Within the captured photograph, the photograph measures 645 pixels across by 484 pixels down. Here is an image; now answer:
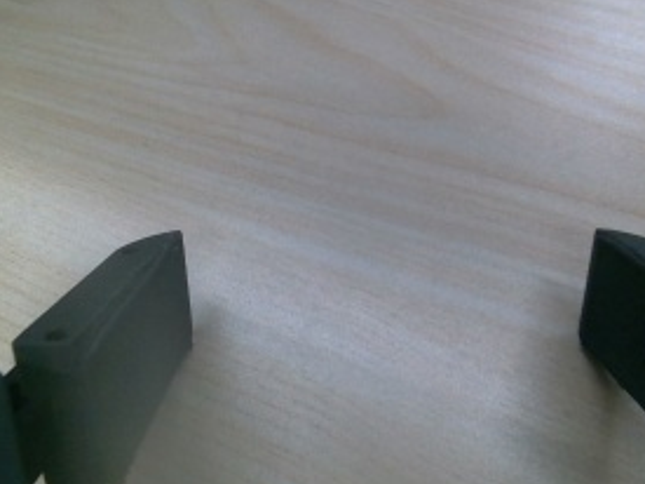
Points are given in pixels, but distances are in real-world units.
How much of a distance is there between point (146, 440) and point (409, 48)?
117mm

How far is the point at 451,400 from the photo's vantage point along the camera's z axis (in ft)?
0.32

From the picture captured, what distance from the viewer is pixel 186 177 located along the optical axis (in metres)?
0.12

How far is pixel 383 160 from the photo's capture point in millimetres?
124

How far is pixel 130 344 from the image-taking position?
0.07 meters

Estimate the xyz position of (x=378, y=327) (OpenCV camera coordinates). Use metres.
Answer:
(0.012, 0.018, 0.106)

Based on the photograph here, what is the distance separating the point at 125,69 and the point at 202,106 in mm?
27

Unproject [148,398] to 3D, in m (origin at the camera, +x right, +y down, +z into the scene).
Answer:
(-0.026, 0.023, 0.077)

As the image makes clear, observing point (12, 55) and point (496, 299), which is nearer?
point (496, 299)

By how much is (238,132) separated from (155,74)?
0.03m

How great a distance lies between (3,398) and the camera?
0.06 metres

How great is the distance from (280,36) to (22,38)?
7.4cm

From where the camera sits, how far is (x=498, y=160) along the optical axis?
0.12 m

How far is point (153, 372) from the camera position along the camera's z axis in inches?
3.09

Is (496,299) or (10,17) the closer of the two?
(496,299)

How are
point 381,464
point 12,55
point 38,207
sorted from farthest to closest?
1. point 12,55
2. point 38,207
3. point 381,464

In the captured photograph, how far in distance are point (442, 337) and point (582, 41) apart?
0.10 m

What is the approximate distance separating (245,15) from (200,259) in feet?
0.26

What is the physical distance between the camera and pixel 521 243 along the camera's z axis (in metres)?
0.11

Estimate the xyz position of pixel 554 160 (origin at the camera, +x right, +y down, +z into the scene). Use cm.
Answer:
(5.7, -2.0, 12.3)

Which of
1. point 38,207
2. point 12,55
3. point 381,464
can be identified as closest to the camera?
point 381,464

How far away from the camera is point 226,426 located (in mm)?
98

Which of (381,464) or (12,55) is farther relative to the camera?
(12,55)
